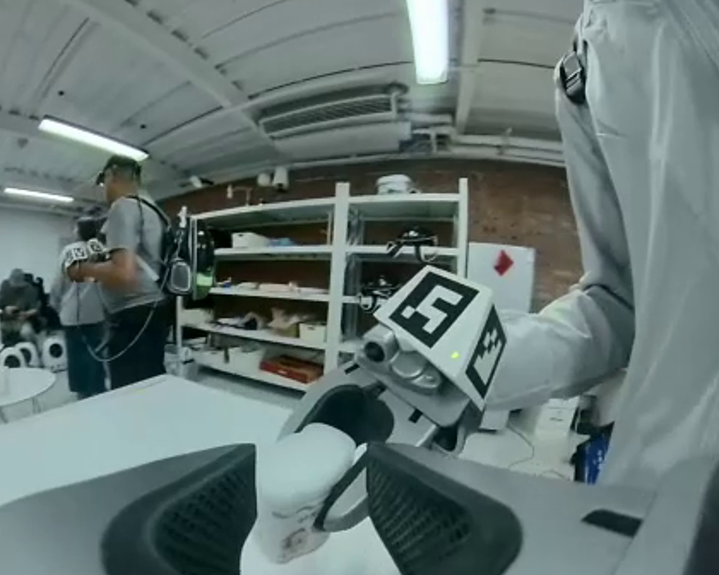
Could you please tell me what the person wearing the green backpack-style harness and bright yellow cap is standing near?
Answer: The cap is dark, not bright yellow.
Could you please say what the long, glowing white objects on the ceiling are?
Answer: Ceiling light fixtures
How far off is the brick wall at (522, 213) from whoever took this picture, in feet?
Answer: About 8.7 feet.
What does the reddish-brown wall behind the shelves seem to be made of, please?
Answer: Brick
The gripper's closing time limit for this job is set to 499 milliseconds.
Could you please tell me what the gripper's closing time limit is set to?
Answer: 499 milliseconds
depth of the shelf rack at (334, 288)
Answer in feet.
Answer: About 7.5 feet.
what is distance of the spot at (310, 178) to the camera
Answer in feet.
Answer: About 10.2 feet.
